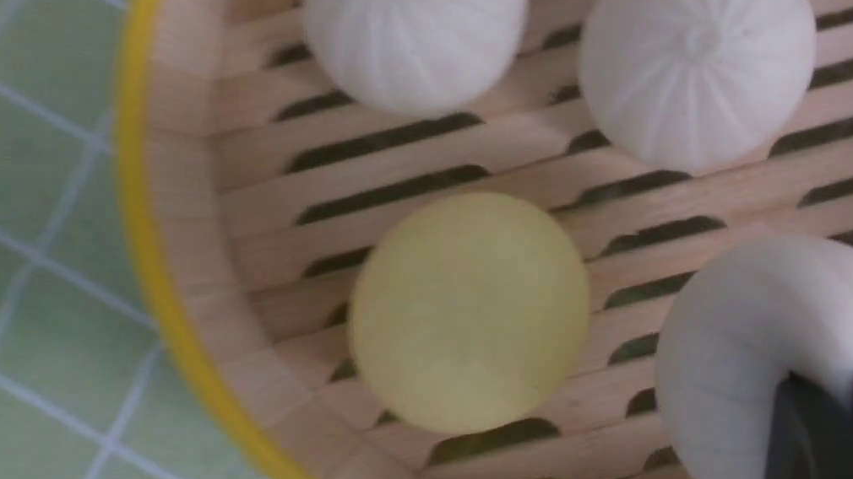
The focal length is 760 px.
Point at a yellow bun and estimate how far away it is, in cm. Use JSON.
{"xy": [469, 309], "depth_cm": 16.8}
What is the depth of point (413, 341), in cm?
17.2
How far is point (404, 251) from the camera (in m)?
0.178
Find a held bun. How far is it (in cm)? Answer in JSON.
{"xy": [773, 331], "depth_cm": 11.3}
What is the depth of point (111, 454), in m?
0.244
